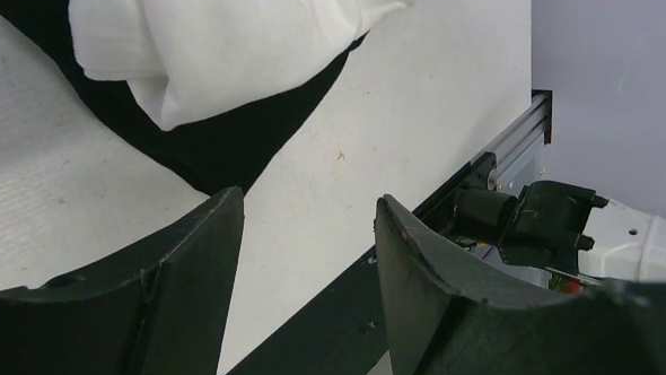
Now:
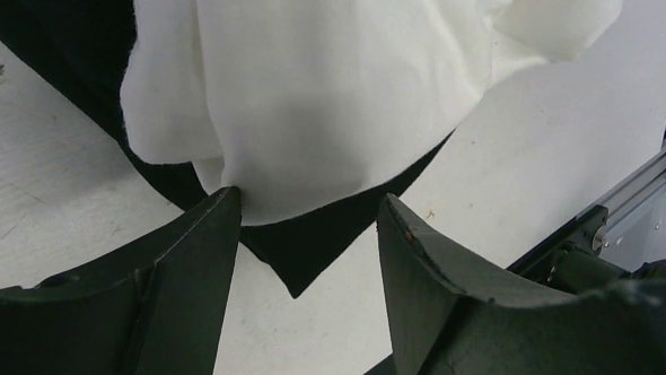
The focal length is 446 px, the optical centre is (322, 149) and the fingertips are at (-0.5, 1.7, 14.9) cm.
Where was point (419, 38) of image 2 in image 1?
out of view
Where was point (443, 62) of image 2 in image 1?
out of view
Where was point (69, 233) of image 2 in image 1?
[25, 165]
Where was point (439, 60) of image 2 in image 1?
out of view
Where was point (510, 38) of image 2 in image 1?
out of view
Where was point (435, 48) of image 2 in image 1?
out of view
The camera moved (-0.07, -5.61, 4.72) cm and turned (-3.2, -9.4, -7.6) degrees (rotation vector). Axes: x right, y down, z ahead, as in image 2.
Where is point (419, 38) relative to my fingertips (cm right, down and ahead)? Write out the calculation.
Match in image 1: out of view, so can't triangulate
Estimated depth ≈ 16.4 cm
Right of the camera = (x - centre x) · depth / focal length = (419 - 322) · 16.4 / 446 = 3.6 cm
Down from the camera = (y - centre y) · depth / focal length = (38 - 149) · 16.4 / 446 = -4.1 cm
Offset = (right, down, depth) - fingertips = (3.6, -4.1, 16.4) - (-0.5, 1.7, 14.9) = (4.1, -5.8, 1.5) cm
Would closing now pinch that exact spot? no
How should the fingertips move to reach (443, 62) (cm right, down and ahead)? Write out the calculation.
Match in image 1: out of view, so can't triangulate
Estimated depth ≈ 17.7 cm
Right of the camera = (x - centre x) · depth / focal length = (443 - 322) · 17.7 / 446 = 4.8 cm
Down from the camera = (y - centre y) · depth / focal length = (62 - 149) · 17.7 / 446 = -3.5 cm
Offset = (right, down, depth) - fingertips = (4.8, -3.5, 17.7) - (-0.5, 1.7, 14.9) = (5.3, -5.2, 2.8) cm
Would closing now pinch that exact spot? no
